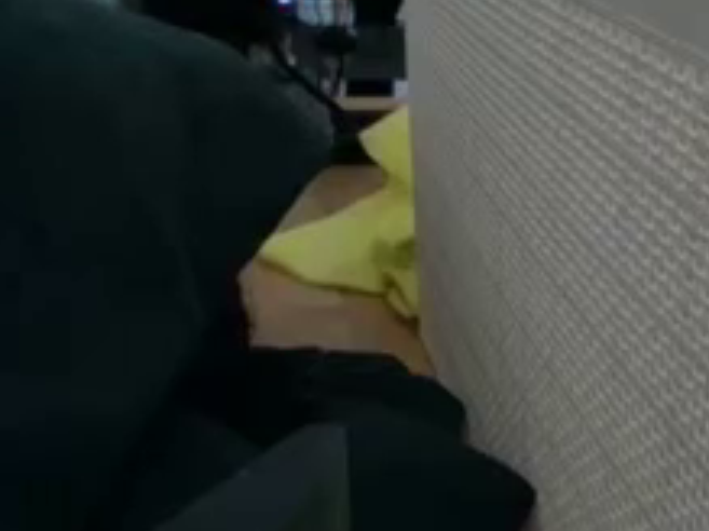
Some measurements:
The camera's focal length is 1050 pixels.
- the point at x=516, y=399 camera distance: 32.0 cm
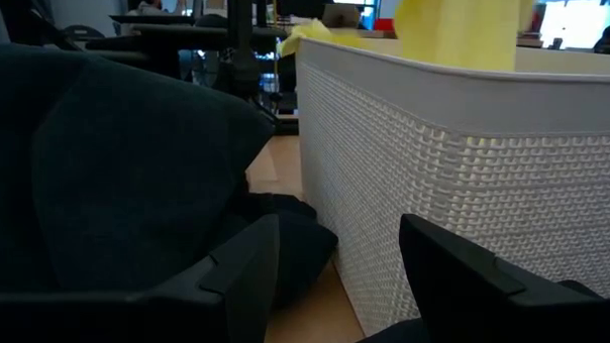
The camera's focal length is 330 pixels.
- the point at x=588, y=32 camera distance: 377.5 cm
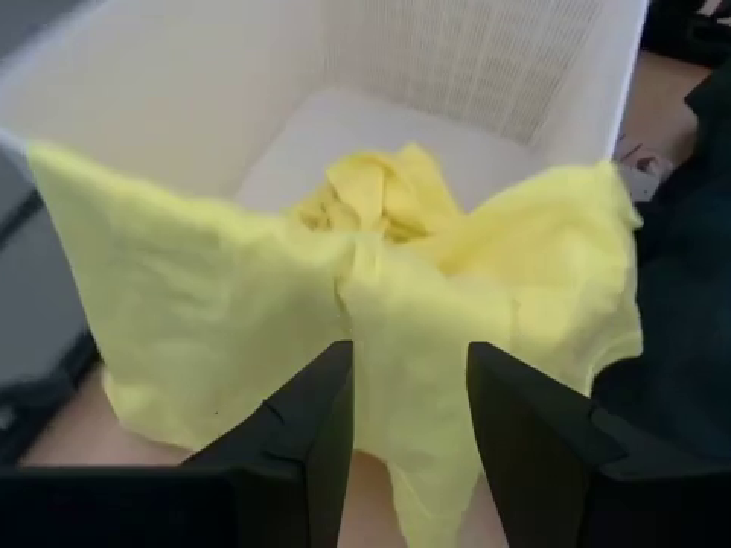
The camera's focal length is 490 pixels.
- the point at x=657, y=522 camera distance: 4.8 cm
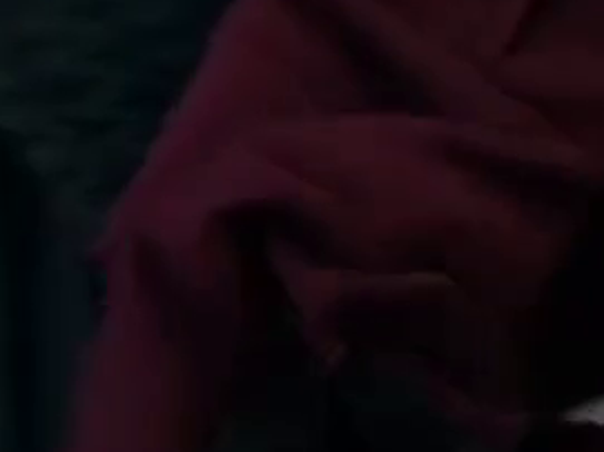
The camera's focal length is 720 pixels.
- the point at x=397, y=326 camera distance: 10.2 cm
